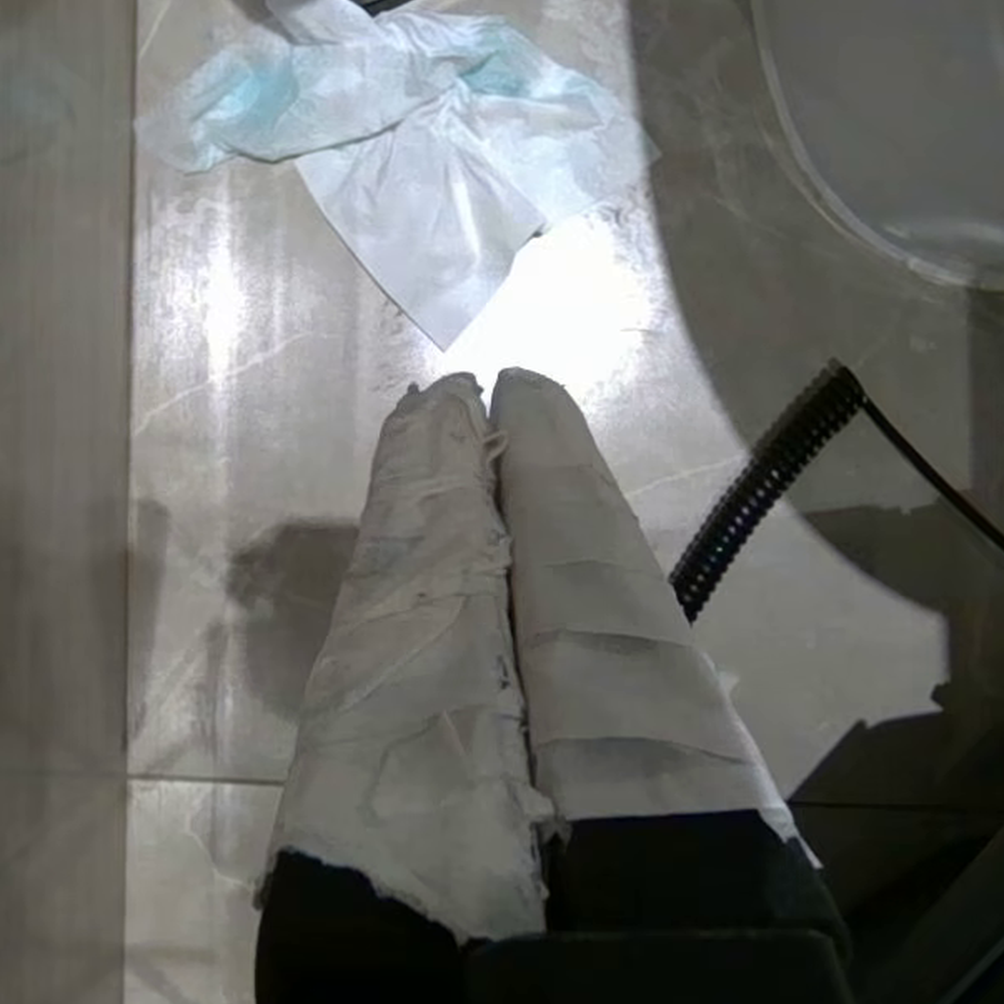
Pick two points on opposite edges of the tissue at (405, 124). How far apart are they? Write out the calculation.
Real size ≈ 14.0 cm
Edge pixels: (335, 229), (478, 16)
Size in the image = √((478 - 335)² + (229 - 16)²) = 257 px
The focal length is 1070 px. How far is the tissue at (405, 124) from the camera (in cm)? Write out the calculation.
Distance = focal length × real size / size in the image = 1070 × 14.0 / 257 = 58.3 cm
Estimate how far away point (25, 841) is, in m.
0.481
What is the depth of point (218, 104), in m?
0.599
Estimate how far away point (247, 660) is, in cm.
61.0
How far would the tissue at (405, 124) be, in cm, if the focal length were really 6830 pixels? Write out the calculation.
Distance = focal length × real size / size in the image = 6830 × 14.0 / 257 = 372.1 cm
